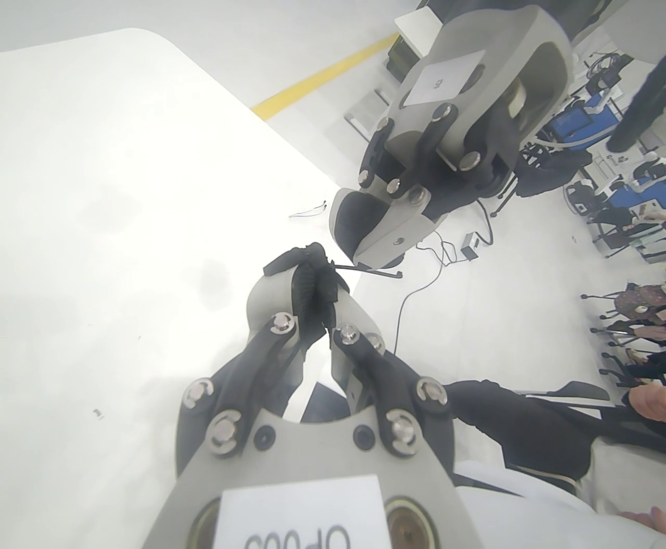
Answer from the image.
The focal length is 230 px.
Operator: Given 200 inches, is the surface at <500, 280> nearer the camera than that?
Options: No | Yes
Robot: Yes
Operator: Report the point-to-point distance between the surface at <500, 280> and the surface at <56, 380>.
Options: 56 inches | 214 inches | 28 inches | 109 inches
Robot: 109 inches
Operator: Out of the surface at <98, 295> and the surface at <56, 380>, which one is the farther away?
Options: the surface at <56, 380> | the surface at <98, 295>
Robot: the surface at <98, 295>
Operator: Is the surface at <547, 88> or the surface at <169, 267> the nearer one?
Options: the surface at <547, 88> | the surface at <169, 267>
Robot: the surface at <547, 88>
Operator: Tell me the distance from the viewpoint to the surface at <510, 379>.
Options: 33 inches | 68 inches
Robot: 68 inches
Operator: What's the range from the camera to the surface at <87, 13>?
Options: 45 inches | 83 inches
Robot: 45 inches
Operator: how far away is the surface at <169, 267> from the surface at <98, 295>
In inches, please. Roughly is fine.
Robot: 3 inches
